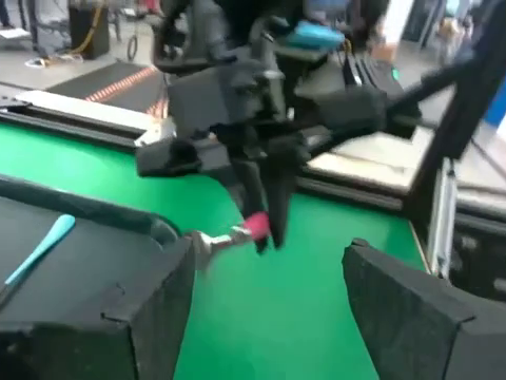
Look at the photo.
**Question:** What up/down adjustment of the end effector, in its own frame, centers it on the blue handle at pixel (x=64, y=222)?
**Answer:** It's 10.7cm down.

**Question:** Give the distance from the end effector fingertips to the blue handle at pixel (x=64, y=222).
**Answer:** My estimate: 34.5cm.

